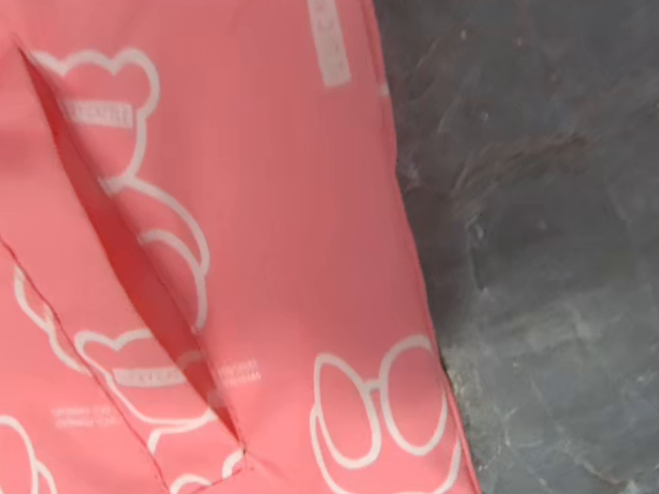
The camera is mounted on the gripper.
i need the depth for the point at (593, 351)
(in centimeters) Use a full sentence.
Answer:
The point at (593, 351) is at a depth of 15.3 cm.
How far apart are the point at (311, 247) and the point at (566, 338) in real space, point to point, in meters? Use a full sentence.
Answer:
A string stretched from the point at (311, 247) to the point at (566, 338) would measure 0.065 m.
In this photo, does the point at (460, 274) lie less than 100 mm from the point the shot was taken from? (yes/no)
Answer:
No
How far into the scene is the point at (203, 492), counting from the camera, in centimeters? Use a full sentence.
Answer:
From the lens, the point at (203, 492) is about 15.1 cm away.
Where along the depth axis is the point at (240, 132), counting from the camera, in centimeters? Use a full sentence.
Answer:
The point at (240, 132) appears at a camera distance of 13.3 cm.
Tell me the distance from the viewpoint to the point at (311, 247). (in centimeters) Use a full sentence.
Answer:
The depth of the point at (311, 247) is 13.6 cm.
